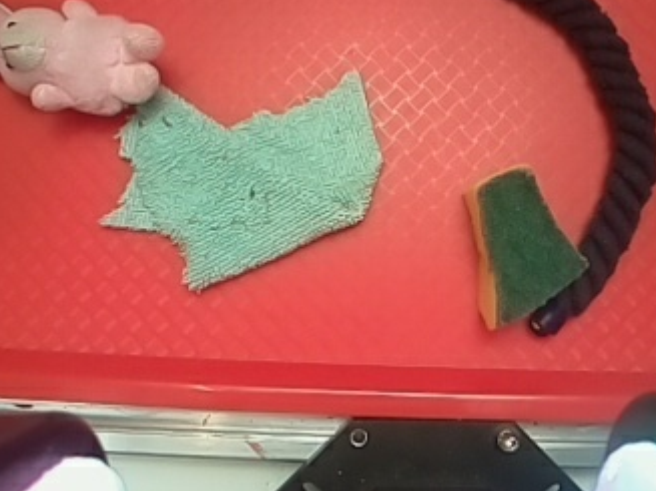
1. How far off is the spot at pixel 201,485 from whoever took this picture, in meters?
0.291 m
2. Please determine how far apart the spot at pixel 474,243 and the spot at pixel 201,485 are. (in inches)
6.3 in
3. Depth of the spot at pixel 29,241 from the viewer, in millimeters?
296 mm
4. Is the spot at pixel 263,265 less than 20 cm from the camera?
no
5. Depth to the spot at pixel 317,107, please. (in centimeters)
29.0 cm
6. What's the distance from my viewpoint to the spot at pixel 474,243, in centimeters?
29.0 cm
